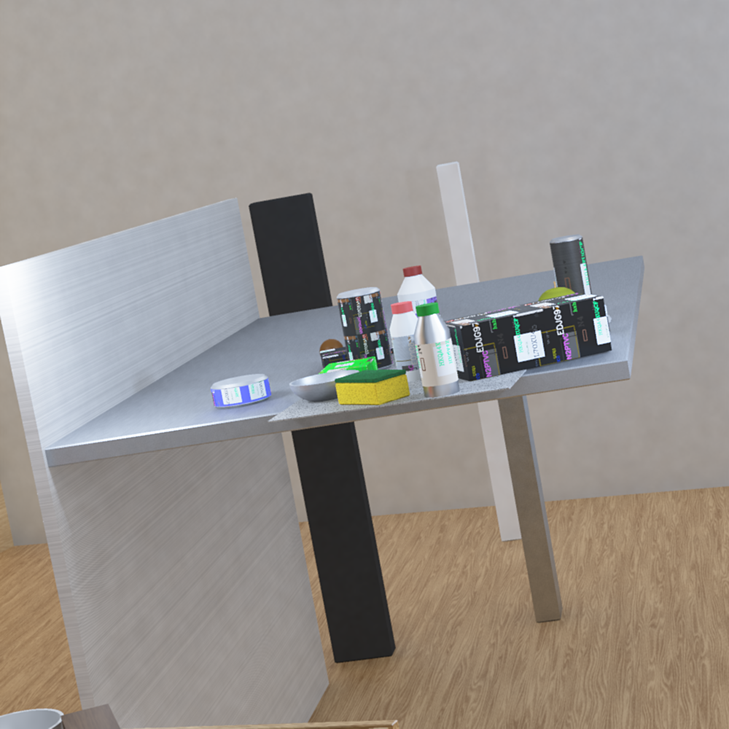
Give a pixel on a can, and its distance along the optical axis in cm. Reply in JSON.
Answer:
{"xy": [240, 391], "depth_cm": 264.6}

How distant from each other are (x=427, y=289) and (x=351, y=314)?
0.789ft

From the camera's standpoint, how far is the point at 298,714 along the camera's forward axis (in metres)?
3.76

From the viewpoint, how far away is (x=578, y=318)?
251.6 cm

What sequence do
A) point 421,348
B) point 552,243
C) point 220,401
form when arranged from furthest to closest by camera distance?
point 552,243 → point 220,401 → point 421,348

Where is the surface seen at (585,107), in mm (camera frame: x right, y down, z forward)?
(625, -726, 5200)

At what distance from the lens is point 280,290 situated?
4.09m

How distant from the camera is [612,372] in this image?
245.0 centimetres

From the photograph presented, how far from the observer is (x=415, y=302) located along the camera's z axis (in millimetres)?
2937

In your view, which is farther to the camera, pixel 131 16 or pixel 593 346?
pixel 131 16

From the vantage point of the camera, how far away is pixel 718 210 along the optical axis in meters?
5.11

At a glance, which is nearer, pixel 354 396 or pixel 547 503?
pixel 354 396

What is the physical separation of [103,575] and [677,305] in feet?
9.19

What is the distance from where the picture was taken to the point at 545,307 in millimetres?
2515

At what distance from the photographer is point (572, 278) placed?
9.551ft

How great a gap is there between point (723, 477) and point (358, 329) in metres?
2.74

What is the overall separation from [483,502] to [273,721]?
2.08 metres

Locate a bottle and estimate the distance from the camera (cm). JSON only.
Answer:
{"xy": [434, 353], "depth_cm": 239.4}

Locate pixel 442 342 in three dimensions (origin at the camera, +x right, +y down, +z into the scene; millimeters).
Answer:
(102, -28, 2395)
